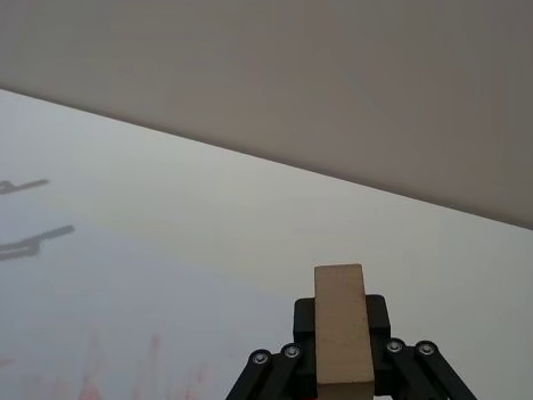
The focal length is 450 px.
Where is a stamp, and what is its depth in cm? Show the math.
Position in the image: (343, 326)
Edge pixels: (315, 335), (370, 332)
Apparent size = sqrt((370 - 315)^2 + (335 - 332)^2) = 55 px
Real size ≈ 1.8 cm
Depth = focal length * real size / apparent size = 450 * 1.8 / 55 = 14.7 cm
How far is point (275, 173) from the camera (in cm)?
47.5
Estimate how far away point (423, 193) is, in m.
0.46
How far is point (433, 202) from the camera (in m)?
0.46
